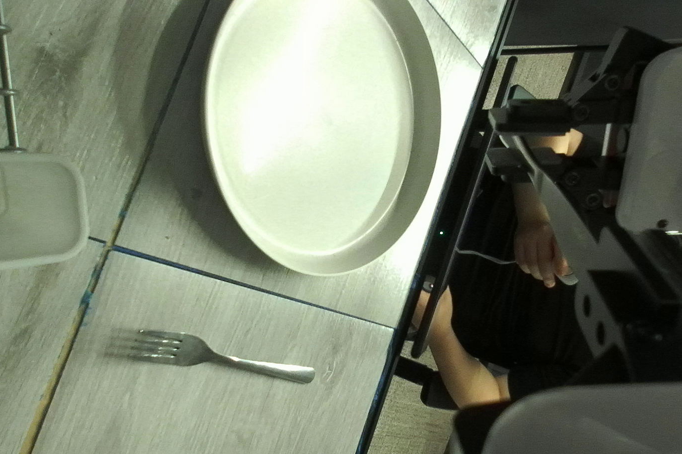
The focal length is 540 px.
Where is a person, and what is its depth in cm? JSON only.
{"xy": [541, 319], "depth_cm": 103.2}
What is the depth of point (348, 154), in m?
0.477
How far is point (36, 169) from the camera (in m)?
0.223
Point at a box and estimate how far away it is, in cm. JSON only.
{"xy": [23, 210], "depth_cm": 26.6}
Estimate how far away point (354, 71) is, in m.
0.462
